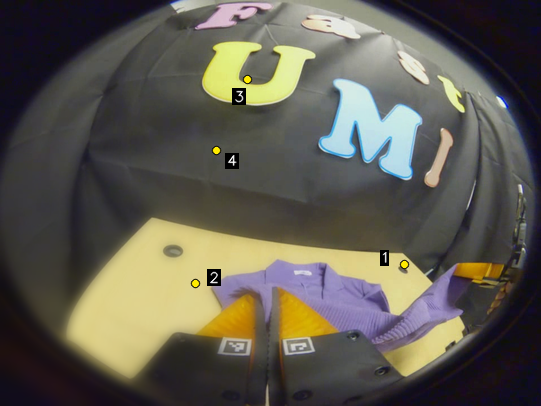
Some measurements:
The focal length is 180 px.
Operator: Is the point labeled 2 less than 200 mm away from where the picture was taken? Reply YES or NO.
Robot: NO
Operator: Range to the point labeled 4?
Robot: 517 mm
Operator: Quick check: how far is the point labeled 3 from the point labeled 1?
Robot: 1063 mm
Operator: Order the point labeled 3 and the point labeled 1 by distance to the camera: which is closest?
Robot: The point labeled 3
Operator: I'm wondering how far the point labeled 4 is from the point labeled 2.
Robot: 431 mm
